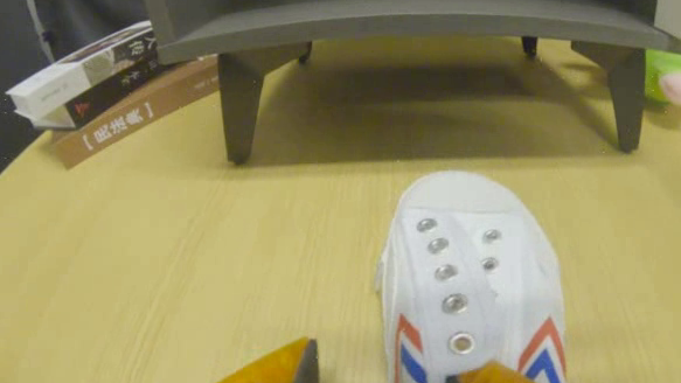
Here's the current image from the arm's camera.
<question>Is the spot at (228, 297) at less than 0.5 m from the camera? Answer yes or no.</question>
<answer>yes</answer>
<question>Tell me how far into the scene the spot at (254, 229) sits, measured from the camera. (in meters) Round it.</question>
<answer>0.25 m</answer>
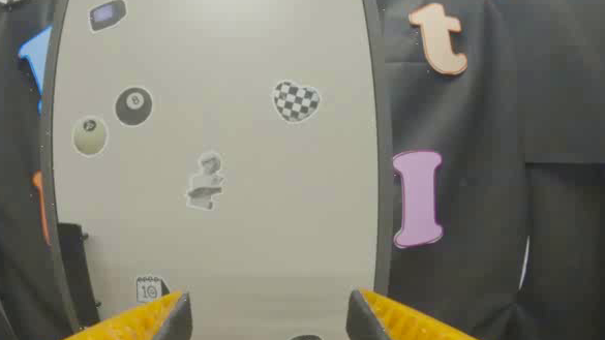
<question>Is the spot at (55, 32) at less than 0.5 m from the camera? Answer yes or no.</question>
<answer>yes</answer>
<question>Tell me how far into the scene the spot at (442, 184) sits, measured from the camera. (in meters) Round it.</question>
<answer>0.98 m</answer>
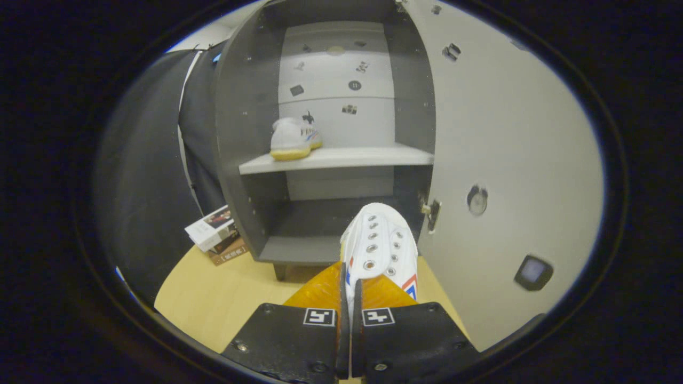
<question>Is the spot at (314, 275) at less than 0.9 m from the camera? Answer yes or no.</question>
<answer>yes</answer>
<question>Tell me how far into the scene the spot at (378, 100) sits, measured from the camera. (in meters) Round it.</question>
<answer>0.42 m</answer>
